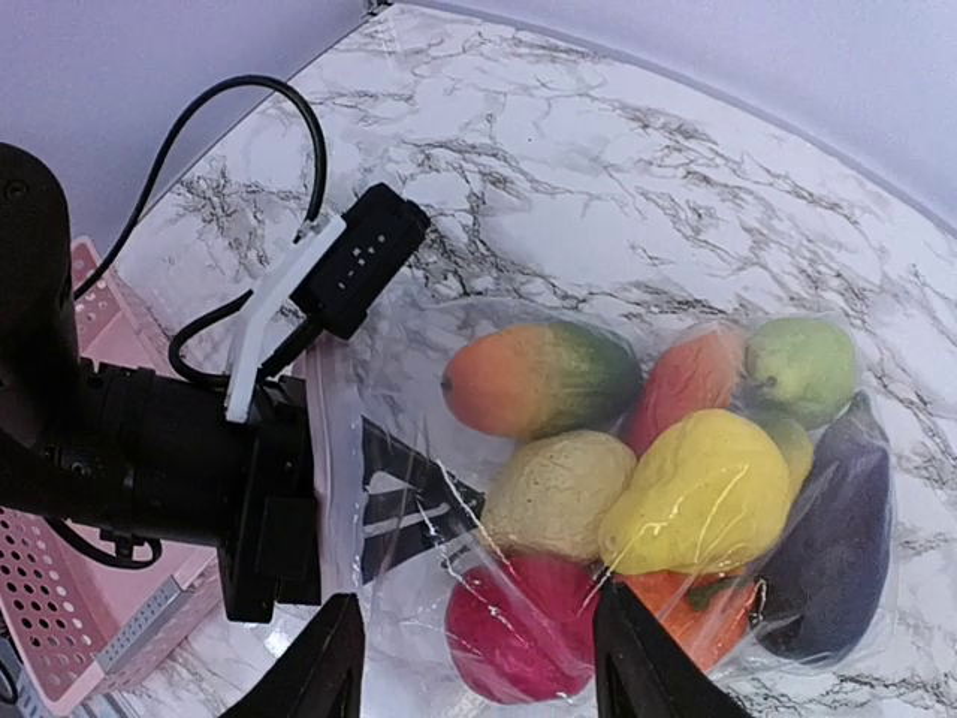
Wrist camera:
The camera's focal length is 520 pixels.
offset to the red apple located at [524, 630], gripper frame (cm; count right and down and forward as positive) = (+2.2, +10.2, +6.1)
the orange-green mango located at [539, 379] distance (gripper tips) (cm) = 15.3
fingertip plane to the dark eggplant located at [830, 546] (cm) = 6.3
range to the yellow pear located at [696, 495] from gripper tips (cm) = 12.7
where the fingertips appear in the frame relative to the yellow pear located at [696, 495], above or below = below
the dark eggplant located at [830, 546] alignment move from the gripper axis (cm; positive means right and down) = (+16.3, +7.1)
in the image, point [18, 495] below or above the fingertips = above
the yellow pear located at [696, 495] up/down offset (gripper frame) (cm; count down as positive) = +4.5
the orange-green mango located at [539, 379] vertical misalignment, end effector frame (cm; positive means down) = +2.9
